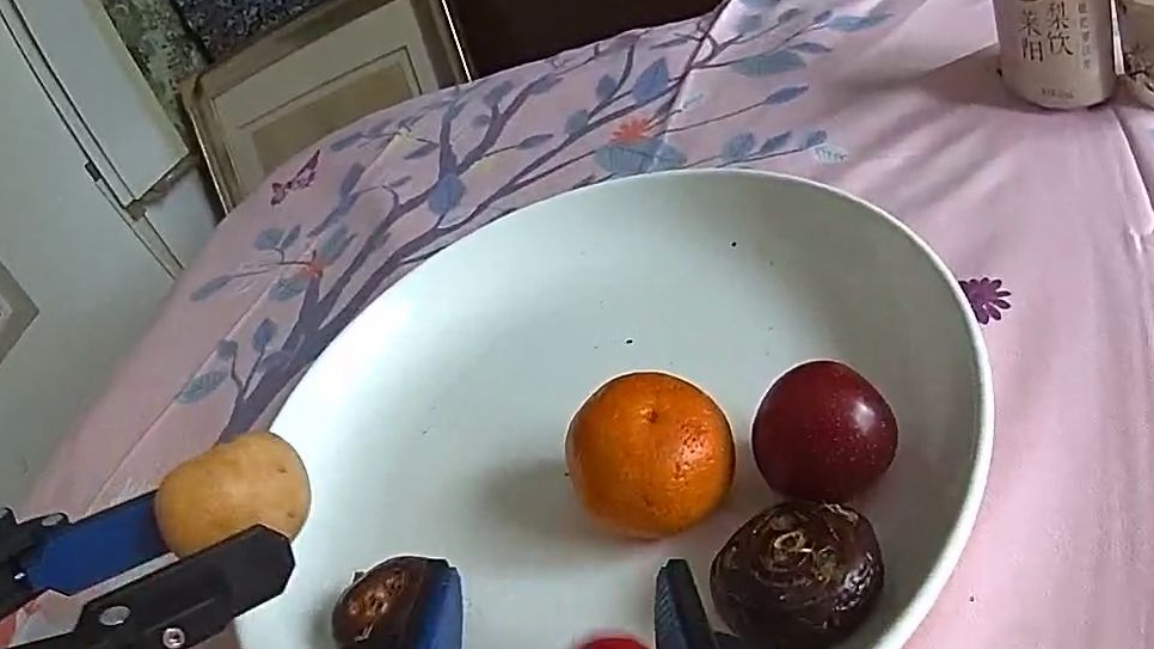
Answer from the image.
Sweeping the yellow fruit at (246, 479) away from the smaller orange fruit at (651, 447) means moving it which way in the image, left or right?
Left
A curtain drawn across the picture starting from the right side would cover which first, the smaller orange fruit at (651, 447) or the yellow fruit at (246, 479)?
The smaller orange fruit
